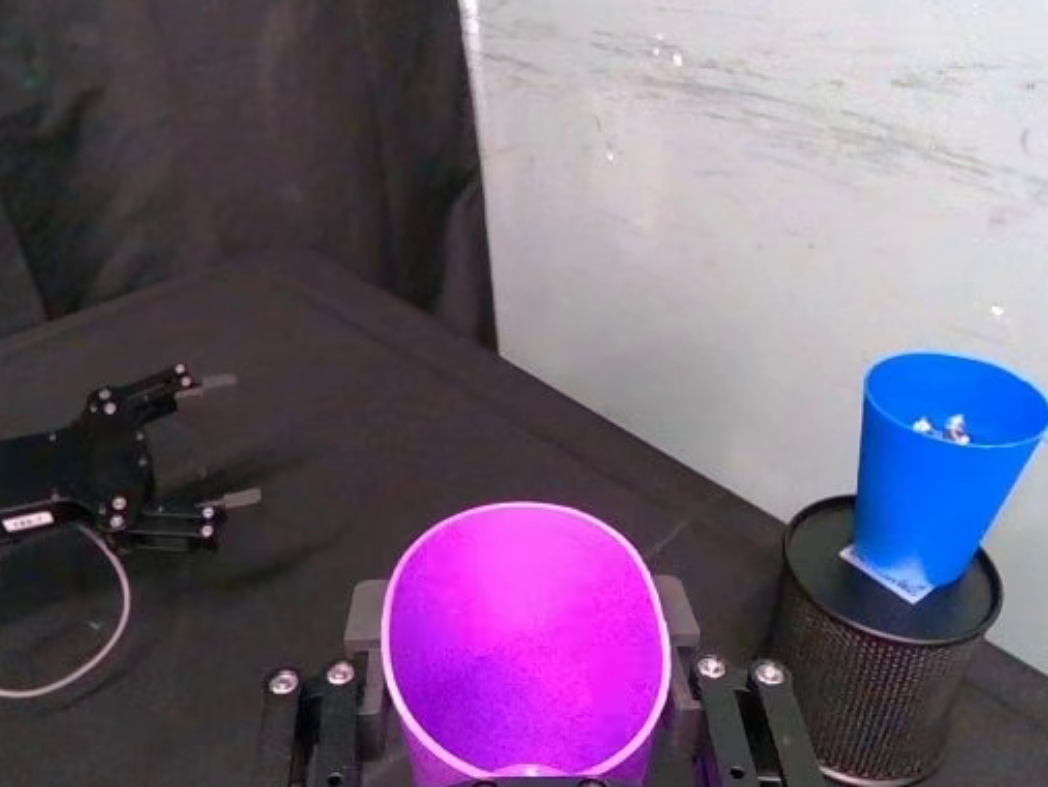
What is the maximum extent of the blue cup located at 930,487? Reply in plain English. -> The real-world length of the blue cup located at 930,487 comes to approximately 3.6 inches.
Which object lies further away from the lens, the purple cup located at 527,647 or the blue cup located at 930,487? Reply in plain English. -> As for the purple cup located at 527,647 and the blue cup located at 930,487, the farther away is the blue cup.
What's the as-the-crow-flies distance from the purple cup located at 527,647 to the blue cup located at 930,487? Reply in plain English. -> The actual distance between the purple cup located at 527,647 and the blue cup located at 930,487 is close to 8.1 inches.
